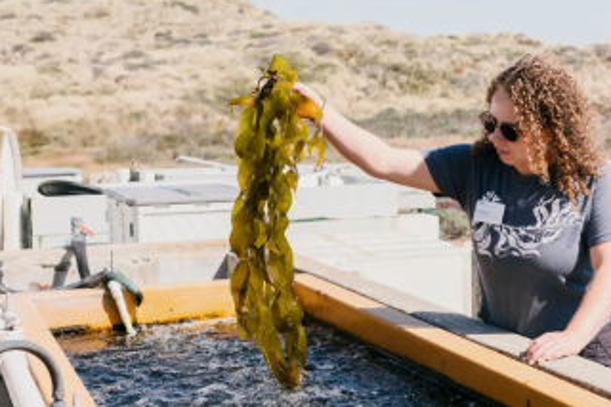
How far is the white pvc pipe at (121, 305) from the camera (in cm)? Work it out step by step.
Endpoints: (111, 280), (134, 336)
Physical span ≈ 28.5 cm
Span in the image = √((134 − 111)² + (336 − 280)²) = 61 px
Focal length ≈ 1080 px
Depth = focal length × physical span ÷ span in the image = 1080 × 28.5 ÷ 61 = 504.6 cm
